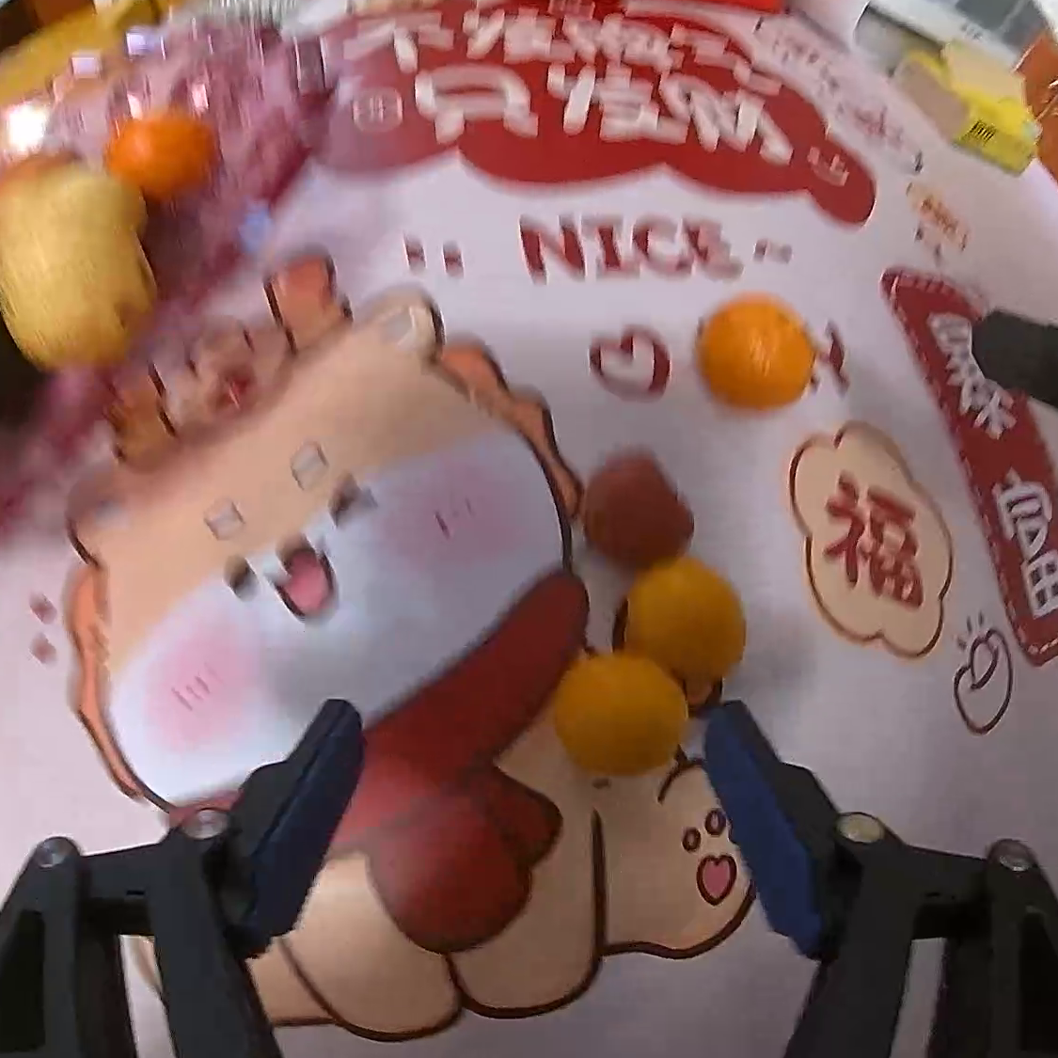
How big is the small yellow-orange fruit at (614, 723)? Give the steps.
Actual span ≈ 3.3 cm
Edges: (591, 774), (646, 657)
Span in the image = √((646 − 591)² + (774 − 657)²) = 129 px
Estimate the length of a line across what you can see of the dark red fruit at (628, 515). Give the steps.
Actual span ≈ 3.0 cm
Edges: (586, 542), (675, 487)
Span in the image = √((675 − 586)² + (542 − 487)²) = 105 px
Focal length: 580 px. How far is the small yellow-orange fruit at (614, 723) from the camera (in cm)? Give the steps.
Depth = focal length × actual span ÷ span in the image = 580 × 3.3 ÷ 129 = 14.8 cm
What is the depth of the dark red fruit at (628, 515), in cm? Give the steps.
Depth = focal length × actual span ÷ span in the image = 580 × 3.0 ÷ 105 = 16.6 cm
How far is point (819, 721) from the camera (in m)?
0.17
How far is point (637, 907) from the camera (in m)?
0.15
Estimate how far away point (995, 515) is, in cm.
20.0
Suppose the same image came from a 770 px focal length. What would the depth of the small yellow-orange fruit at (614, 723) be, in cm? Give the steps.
Depth = focal length × actual span ÷ span in the image = 770 × 3.3 ÷ 129 = 19.7 cm
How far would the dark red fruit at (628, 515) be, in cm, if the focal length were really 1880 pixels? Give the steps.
Depth = focal length × actual span ÷ span in the image = 1880 × 3.0 ÷ 105 = 53.7 cm
